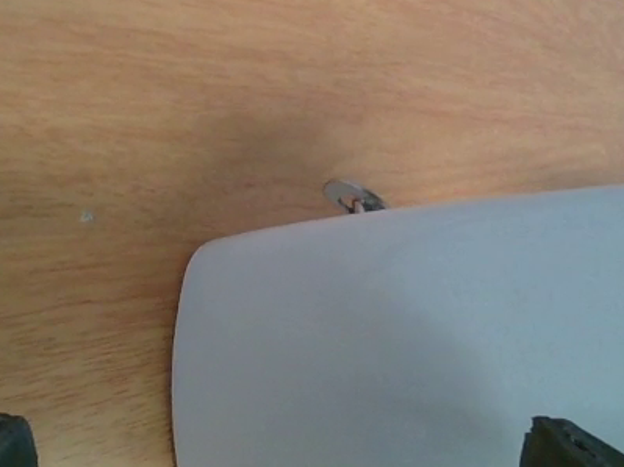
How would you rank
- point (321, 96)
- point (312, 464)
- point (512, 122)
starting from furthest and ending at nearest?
point (512, 122) → point (321, 96) → point (312, 464)

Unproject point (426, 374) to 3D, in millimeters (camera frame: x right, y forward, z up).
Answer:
(21, 115, -26)

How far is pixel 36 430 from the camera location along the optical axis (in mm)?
137

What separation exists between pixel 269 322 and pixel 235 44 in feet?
0.351

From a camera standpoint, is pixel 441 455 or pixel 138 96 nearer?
pixel 441 455

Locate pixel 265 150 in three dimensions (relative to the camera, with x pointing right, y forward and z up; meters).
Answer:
(-0.016, 0.204, 0.028)

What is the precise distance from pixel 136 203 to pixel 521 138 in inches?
9.36

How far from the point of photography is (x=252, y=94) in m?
0.206

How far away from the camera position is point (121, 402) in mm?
152

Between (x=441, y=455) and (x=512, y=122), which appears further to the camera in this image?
(x=512, y=122)

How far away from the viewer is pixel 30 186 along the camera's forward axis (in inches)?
5.79

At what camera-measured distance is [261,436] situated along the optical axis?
13.9 cm

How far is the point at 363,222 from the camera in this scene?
0.138 metres

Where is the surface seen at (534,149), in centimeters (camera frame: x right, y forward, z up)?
(12.2, 34.4, 4.6)

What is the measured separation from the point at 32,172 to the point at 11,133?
0.035 ft

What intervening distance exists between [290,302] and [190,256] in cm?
4.8

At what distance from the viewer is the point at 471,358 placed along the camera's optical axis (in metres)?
0.111

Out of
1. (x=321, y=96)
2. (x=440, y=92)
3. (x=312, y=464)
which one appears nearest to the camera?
(x=312, y=464)

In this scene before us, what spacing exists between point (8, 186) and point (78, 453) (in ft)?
0.218

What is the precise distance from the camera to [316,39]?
0.235 m

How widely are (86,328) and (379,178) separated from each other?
13.3cm

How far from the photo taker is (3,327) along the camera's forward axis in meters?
0.136
